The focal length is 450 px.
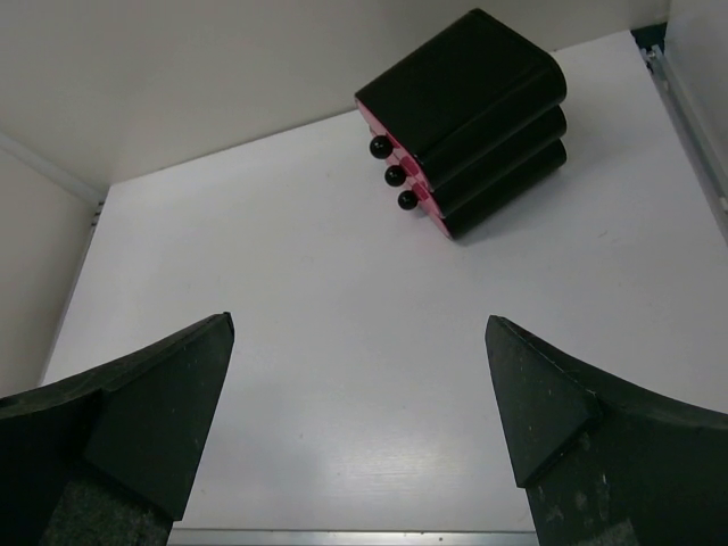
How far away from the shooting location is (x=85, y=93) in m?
0.816

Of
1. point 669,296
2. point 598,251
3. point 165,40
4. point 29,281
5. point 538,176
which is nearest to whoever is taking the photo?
point 669,296

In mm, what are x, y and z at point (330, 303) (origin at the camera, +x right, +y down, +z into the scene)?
(-65, 50, 670)

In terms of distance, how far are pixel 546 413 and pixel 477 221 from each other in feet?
1.751

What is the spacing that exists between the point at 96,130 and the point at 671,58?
104.5 cm

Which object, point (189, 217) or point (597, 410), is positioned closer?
point (597, 410)

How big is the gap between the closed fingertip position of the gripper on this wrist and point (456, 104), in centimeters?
43.6

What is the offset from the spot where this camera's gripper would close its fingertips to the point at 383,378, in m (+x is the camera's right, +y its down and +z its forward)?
(0.019, 0.123, 0.438)

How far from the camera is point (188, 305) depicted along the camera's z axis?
2.535 feet

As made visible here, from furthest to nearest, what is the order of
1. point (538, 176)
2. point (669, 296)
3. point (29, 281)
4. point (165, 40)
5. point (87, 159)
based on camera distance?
point (87, 159), point (29, 281), point (165, 40), point (538, 176), point (669, 296)

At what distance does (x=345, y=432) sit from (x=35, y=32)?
0.791 m

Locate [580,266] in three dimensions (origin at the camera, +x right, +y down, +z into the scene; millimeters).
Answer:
(261, -4, 562)

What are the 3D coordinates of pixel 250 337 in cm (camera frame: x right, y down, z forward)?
(-19.2, 10.5, 69.4)

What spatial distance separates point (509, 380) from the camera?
4.89 inches

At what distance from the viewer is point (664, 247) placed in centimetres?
53.6

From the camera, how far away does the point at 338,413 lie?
1.929 feet

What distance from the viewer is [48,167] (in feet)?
3.167

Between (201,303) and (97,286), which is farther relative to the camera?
(97,286)

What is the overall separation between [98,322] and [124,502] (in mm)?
888

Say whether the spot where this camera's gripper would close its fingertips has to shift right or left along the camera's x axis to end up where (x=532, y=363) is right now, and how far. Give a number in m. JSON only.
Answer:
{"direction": "right", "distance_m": 0.044}

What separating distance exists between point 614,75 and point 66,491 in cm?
80.8

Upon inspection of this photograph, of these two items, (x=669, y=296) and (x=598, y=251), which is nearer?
(x=669, y=296)

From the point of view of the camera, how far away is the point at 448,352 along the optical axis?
57.3 cm

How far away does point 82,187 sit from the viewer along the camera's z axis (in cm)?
102.9

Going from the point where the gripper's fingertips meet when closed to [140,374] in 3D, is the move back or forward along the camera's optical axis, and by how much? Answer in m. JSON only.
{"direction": "back", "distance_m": 0.056}

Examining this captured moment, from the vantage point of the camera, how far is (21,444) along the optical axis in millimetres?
62

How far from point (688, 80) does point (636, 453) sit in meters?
0.779
